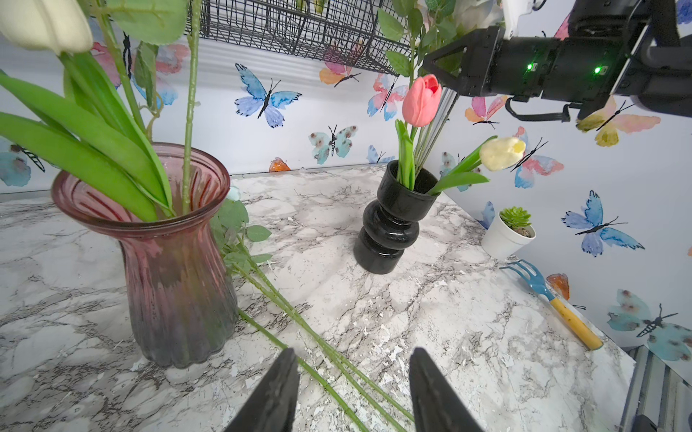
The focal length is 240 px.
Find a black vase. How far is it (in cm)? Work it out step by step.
Location: (393, 215)
Endpoints: (367, 205), (419, 231)
Span in the image = sqrt((419 - 367)**2 + (231 - 205)**2) = 58 px
Real span ~ 9.6 cm
Distance from the camera = focal length * real span / span in the image = 240 * 9.6 / 58 = 39.7 cm
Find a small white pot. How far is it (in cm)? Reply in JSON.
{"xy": [501, 242], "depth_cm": 57.7}
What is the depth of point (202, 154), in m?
0.209
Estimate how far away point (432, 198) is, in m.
0.356
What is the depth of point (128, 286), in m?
0.212
